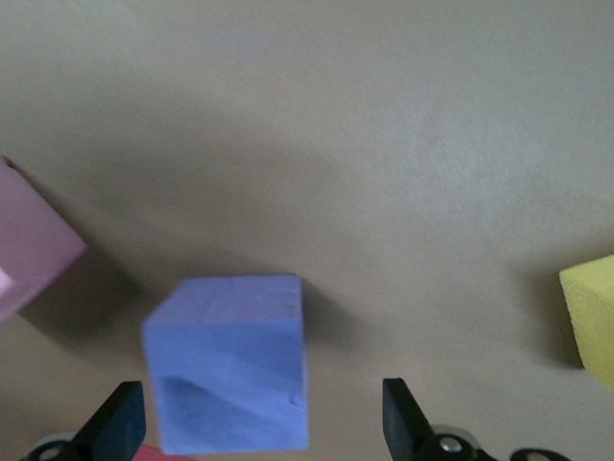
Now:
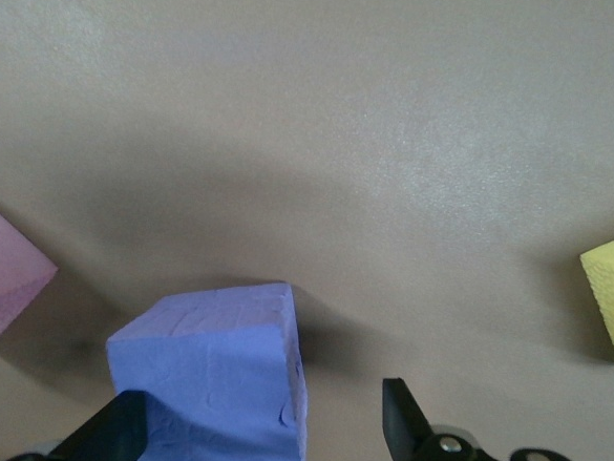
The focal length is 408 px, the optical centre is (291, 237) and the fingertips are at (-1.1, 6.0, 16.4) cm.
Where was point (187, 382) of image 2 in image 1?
[212, 365]
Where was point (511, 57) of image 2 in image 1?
[518, 89]
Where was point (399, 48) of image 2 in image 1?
[417, 71]
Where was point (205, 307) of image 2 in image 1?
[225, 296]
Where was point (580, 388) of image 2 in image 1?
[546, 387]
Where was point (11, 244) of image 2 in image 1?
[47, 221]
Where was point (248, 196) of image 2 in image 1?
[262, 188]
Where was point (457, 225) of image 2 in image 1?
[453, 236]
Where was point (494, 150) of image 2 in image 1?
[494, 172]
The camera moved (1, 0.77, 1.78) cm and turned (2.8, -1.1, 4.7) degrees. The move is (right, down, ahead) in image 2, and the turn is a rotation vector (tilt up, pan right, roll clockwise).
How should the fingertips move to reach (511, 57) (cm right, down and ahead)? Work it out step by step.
Match in image 1: (518, 89)
Lens distortion: small
Corrected for the turn = (518, 89) rotated by (-2.8, 1.1, -4.7) degrees = (512, 92)
Disparity in y = 92 - 57 = 35 px
Pixels from centre = 92 - 237 = -145 px
Depth = (focal length * move down - pixels from centre * move ahead) / disparity = (408 * 0.77 - (-145) * 1.78) / 35 = (314.16 - (-258.1)) / 35 = 572.26 / 35 = 16.4 cm
Right of the camera: about 9.0 cm
Down from the camera: about -7.3 cm
From the fingertips = (right, down, depth) - fingertips = (9.0, -7.3, 16.4) - (-1.1, 6.0, 16.4) = (10.1, -13.3, 0.0) cm
Between the fingers? no
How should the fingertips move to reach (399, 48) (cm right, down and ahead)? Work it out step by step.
Match in image 1: (417, 71)
Lens distortion: small
Corrected for the turn = (417, 71) rotated by (-2.8, 1.1, -4.7) degrees = (410, 83)
Disparity in y = 83 - 48 = 35 px
Pixels from centre = 83 - 237 = -154 px
Depth = (focal length * move down - pixels from centre * move ahead) / disparity = (408 * 0.77 - (-154) * 1.78) / 35 = (314.16 - (-274.12)) / 35 = 588.28 / 35 = 16.8 cm
Right of the camera = (x - centre x) * depth / focal length = (399 - 291) * 16.8 / 408 = 4.4 cm
Down from the camera = (y - centre y) * depth / focal length = (48 - 237) * 16.8 / 408 = -7.8 cm
From the fingertips = (right, down, depth) - fingertips = (4.4, -7.8, 16.8) - (-1.1, 6.0, 16.4) = (5.5, -13.8, 0.4) cm
Between the fingers? no
